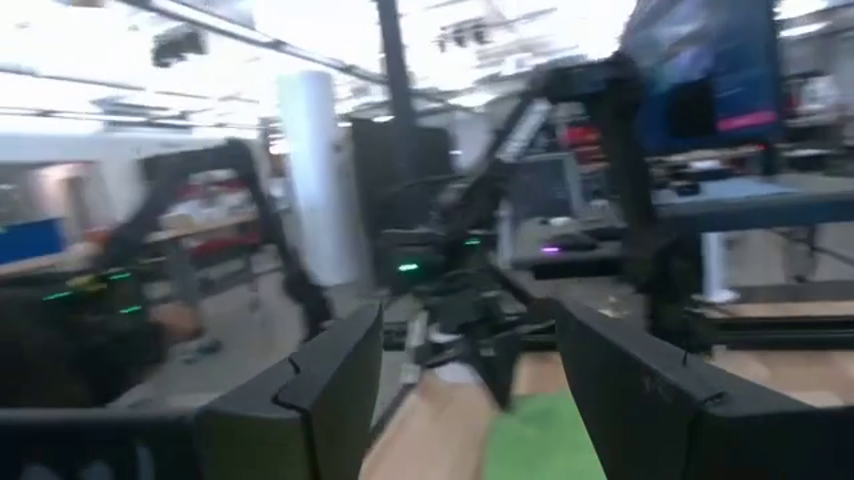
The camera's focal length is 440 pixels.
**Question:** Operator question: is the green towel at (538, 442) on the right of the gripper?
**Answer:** Yep.

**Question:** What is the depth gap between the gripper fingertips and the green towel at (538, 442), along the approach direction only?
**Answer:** 0.273 metres.

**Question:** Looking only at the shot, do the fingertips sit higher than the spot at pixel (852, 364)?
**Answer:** Yep.

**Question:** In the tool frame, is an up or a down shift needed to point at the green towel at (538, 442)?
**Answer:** Down.

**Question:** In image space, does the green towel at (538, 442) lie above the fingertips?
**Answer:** Nope.

